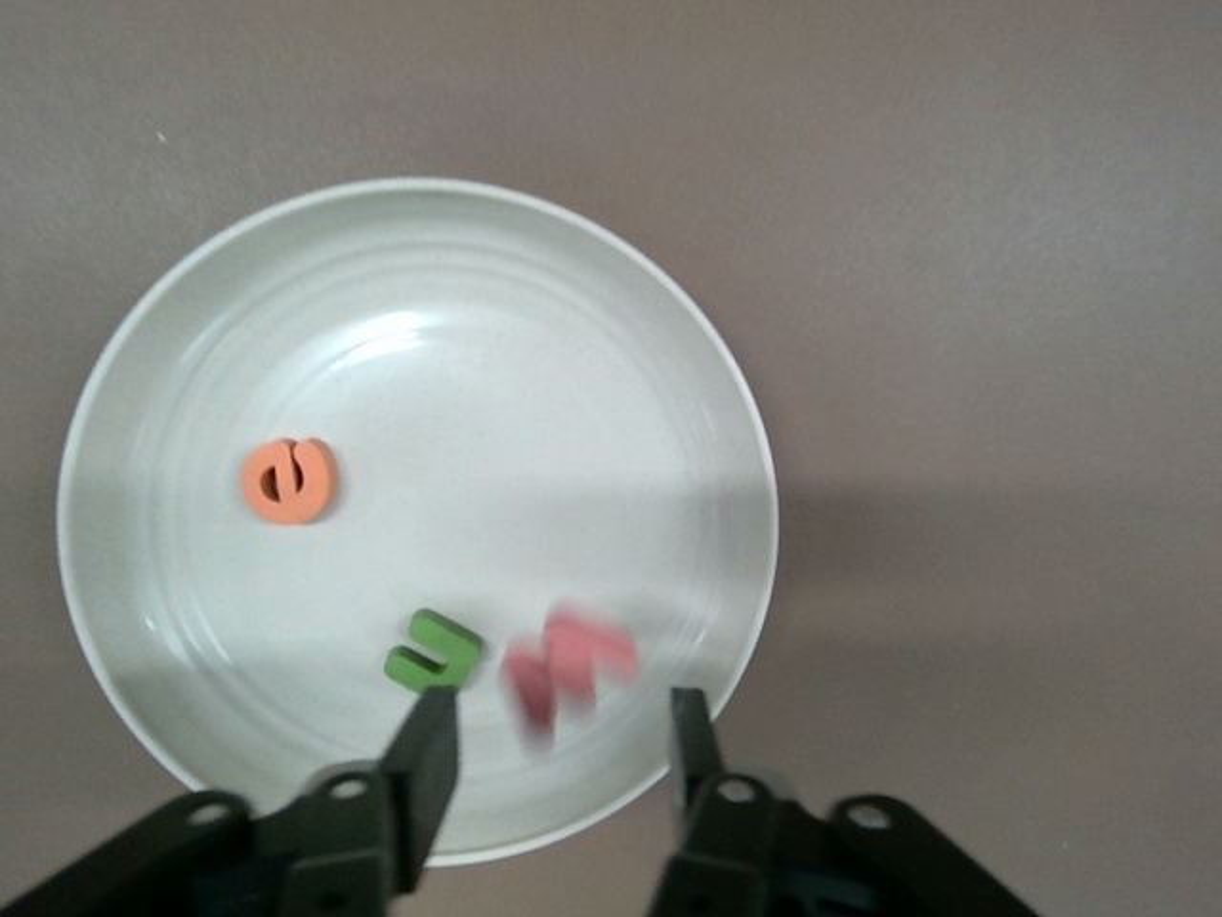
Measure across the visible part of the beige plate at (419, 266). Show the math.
True size: about 19.9 cm
Edge pixels: (78, 401), (763, 622)
Apparent size = sqrt((763 - 78)^2 + (622 - 401)^2) = 720 px
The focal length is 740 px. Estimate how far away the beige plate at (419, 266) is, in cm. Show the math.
Depth = focal length * true size / apparent size = 740 * 19.9 / 720 = 20.5 cm
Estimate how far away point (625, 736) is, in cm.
23.7
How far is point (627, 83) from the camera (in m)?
0.224
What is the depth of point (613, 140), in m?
0.226
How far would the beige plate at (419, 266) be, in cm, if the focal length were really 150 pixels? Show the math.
Depth = focal length * true size / apparent size = 150 * 19.9 / 720 = 4.1 cm
